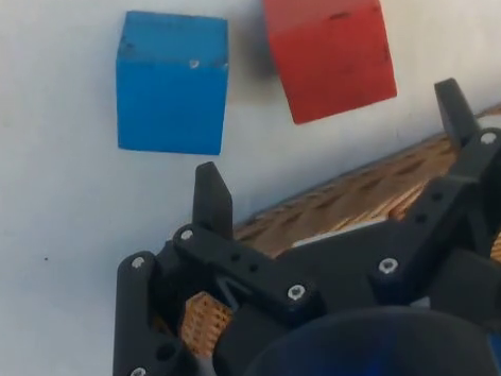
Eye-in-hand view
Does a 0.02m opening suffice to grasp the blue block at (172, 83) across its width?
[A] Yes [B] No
B
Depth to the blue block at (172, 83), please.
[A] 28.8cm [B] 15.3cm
A
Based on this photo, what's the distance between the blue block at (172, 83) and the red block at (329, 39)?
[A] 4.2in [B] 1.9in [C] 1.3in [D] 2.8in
D
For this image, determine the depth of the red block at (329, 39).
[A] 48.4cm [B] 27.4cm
B
